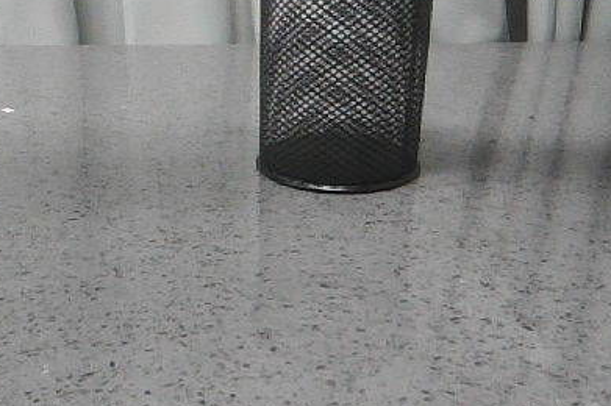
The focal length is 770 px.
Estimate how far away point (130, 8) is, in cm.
67.0
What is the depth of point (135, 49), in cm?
67.7
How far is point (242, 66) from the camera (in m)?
0.747
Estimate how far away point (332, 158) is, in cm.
35.1
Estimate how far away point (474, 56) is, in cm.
71.8
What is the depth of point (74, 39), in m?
0.679
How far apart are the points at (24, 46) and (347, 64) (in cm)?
41.9
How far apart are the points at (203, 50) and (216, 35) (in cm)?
1.7
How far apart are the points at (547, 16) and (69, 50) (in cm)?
42.4
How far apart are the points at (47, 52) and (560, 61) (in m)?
0.461
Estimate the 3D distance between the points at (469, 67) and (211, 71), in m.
0.243
